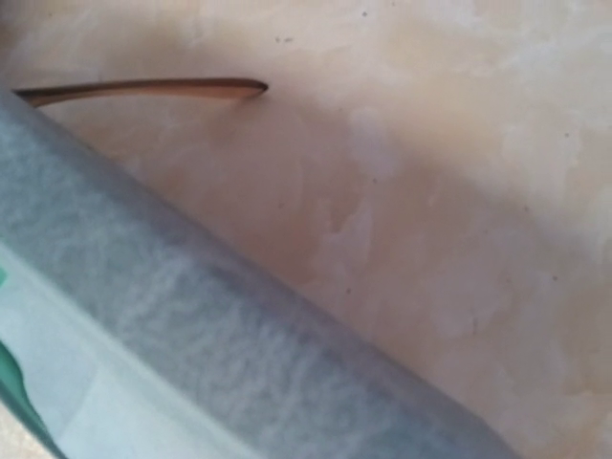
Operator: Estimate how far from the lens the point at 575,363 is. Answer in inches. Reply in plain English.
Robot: The point at 575,363 appears at a camera distance of 5.1in.
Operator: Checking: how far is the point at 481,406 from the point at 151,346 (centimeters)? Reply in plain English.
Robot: The direct distance between the point at 481,406 and the point at 151,346 works out to 10.6cm.
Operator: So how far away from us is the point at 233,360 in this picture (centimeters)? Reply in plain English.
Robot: The distance from the camera to the point at 233,360 is 6.2cm.
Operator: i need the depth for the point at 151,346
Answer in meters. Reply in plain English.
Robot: The point at 151,346 lies at roughly 0.064m from the camera.
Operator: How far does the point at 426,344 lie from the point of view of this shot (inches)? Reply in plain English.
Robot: The range from the camera to the point at 426,344 is 5.4in.
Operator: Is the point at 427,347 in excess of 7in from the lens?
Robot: no
